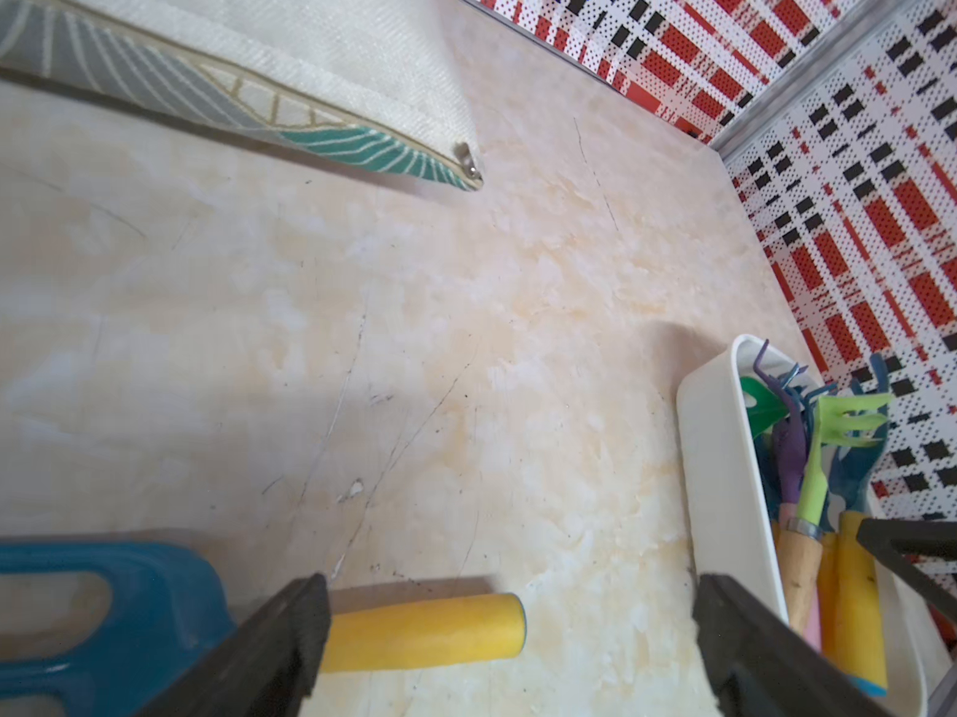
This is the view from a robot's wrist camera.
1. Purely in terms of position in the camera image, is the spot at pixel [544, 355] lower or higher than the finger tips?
higher
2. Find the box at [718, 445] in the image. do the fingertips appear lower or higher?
lower
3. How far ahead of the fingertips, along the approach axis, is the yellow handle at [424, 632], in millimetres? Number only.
45
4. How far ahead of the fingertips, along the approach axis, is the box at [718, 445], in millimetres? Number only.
180
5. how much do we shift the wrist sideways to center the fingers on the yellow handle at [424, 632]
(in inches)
1.4 to the left
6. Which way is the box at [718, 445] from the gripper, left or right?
right
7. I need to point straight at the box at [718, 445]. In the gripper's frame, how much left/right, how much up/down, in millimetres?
151 to the right / 97 down
